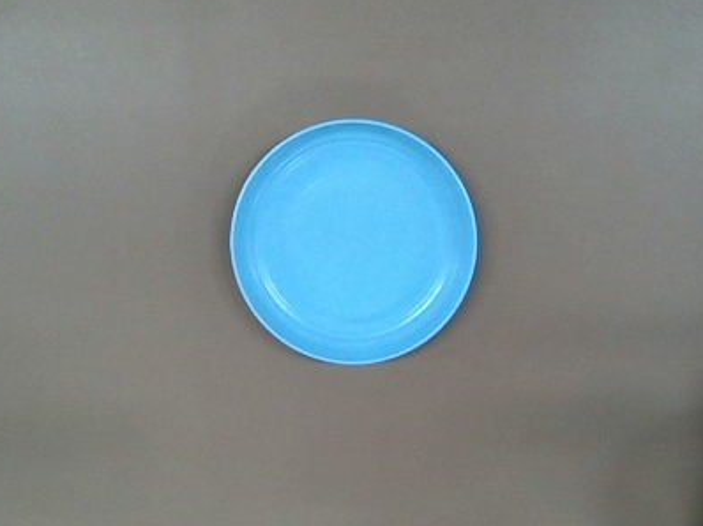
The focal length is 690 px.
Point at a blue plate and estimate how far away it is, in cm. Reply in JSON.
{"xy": [352, 240], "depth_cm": 56.3}
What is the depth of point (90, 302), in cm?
58.4
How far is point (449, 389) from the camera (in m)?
0.592
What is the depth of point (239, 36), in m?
0.538
